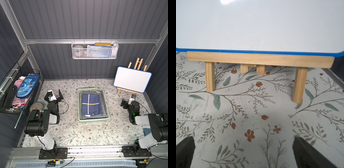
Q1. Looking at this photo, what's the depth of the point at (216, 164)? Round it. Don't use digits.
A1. fourteen centimetres

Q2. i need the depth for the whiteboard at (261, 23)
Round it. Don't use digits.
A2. fourteen centimetres

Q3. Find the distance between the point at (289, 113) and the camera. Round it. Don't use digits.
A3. twenty-one centimetres

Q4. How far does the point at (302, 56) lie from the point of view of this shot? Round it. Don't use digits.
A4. sixteen centimetres

